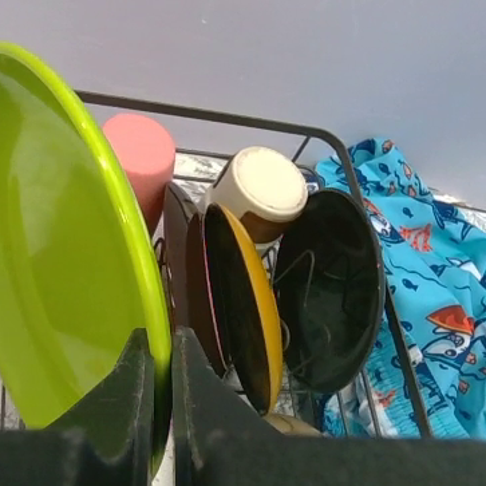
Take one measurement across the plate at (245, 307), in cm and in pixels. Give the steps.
True span ≈ 3.5 cm
Edge pixels: (216, 312), (275, 302)
Span in the image = √((275 − 216)² + (312 − 302)²) = 60 px
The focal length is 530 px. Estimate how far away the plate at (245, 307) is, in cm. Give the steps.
Depth = focal length × true span / span in the image = 530 × 3.5 / 60 = 30.9 cm
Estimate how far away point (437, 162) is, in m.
0.582
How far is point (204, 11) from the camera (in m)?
0.425
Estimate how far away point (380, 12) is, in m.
0.425
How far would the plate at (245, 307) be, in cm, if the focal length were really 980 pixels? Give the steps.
Depth = focal length × true span / span in the image = 980 × 3.5 / 60 = 57.2 cm
